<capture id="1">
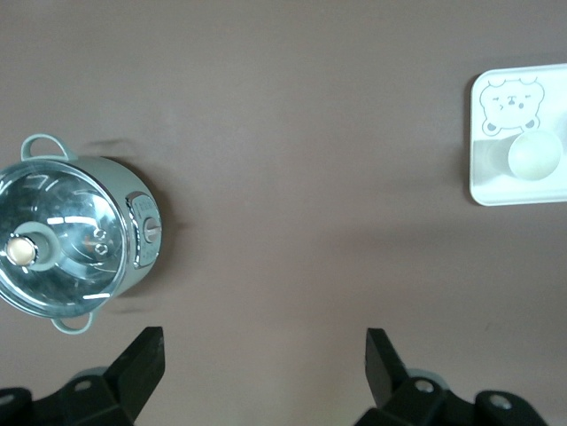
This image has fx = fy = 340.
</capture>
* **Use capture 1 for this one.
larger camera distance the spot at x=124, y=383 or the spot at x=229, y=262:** spot at x=229, y=262
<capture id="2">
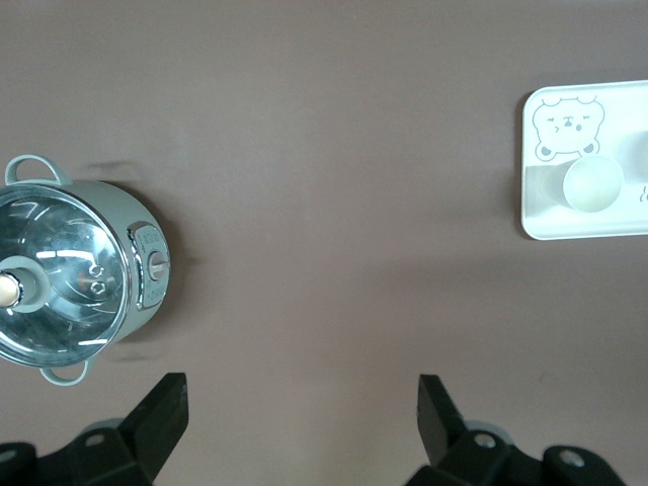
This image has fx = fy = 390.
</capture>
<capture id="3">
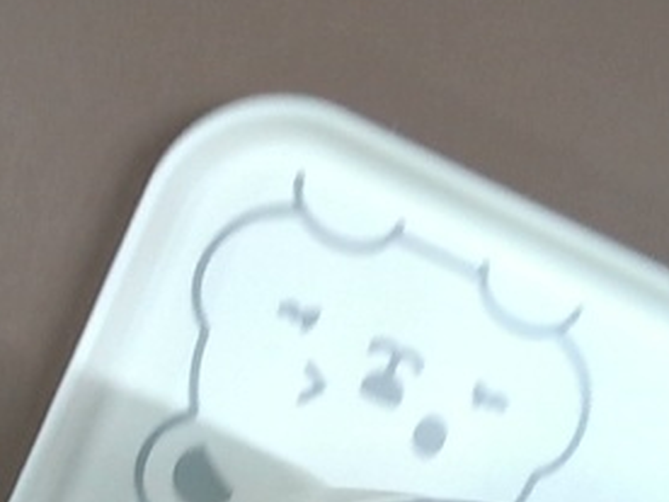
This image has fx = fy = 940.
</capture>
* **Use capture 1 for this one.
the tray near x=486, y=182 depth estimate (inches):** 23
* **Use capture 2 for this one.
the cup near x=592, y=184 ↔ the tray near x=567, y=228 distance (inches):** 4
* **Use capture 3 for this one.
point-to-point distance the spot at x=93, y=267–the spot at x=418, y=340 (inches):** 3
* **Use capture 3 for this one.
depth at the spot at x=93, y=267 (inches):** 8
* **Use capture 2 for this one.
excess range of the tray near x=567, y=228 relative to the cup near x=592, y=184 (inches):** 3
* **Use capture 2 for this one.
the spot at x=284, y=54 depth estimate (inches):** 23
